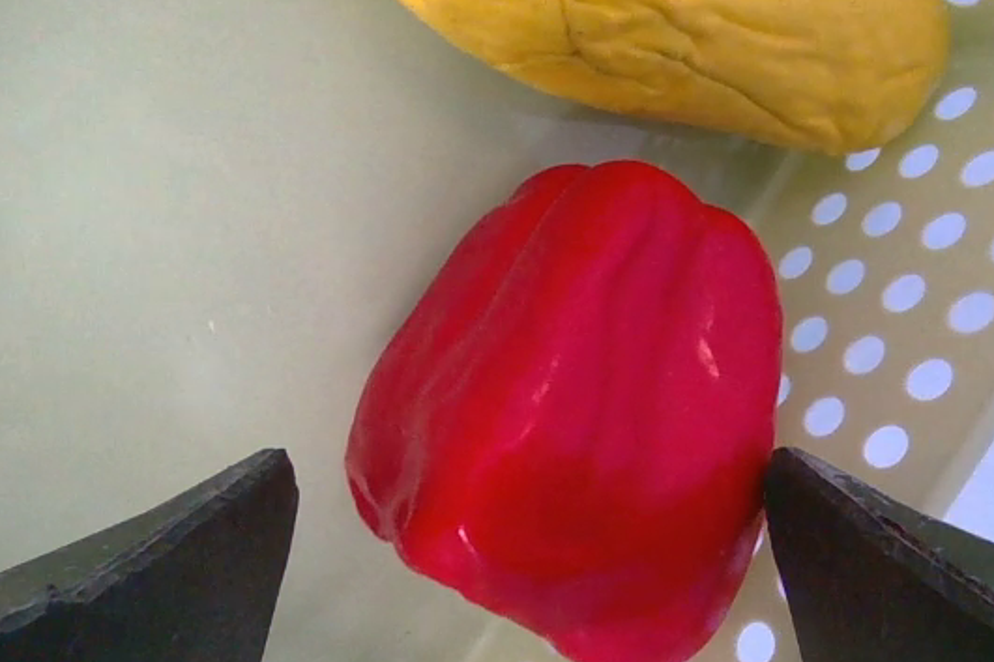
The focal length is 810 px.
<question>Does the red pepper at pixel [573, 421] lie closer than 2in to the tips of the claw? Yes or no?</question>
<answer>yes</answer>
